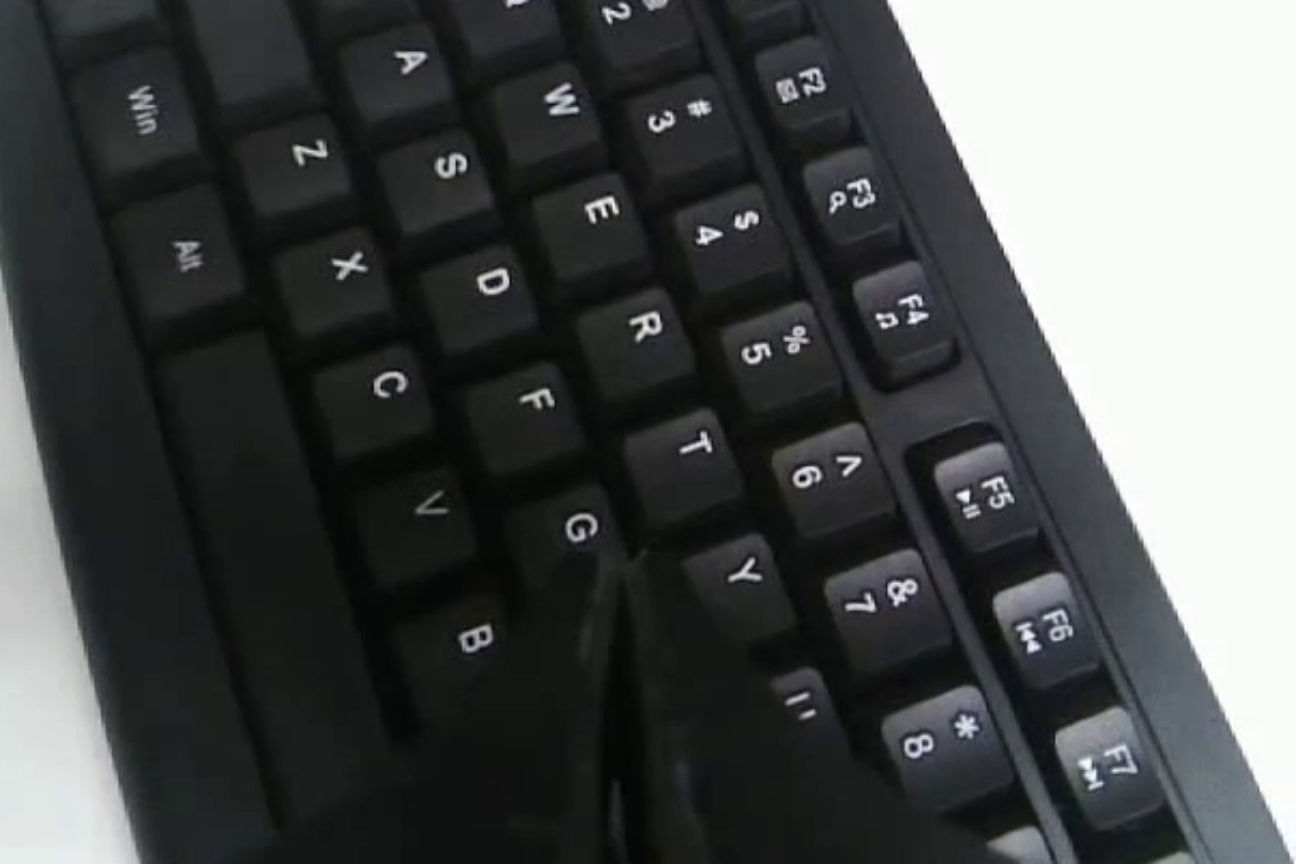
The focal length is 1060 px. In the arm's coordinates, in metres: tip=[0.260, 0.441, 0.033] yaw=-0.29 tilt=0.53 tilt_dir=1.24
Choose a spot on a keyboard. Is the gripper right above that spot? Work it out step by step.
Keyboard: pixel (458, 284)
Going straight down, the gripper lands at: (610, 670)
Gap right in the image ~ -0.022 m
Gap up in the image ~ 0.054 m
Image right, in the arm's axes = (cos(yaw), sin(yaw)) = (cos(-0.29), sin(-0.29)) = (0.958, -0.286)
Image up, in the arm's axes = (-sin(yaw), cos(yaw)) = (0.286, 0.958)
Move = gap right * image right + gap up * image up = -0.022 * (0.958, -0.286) + 0.054 * (0.286, 0.958) = (-0.006, 0.058) m
Target = tip + move = (0.260, 0.441) + (-0.006, 0.058) = (0.254, 0.499) m
Length of the move = sqrt((-0.006)**2 + 0.058**2) = 0.058 m
Lined up (within 0.02 m)? 0.058 >= 0.02, so no
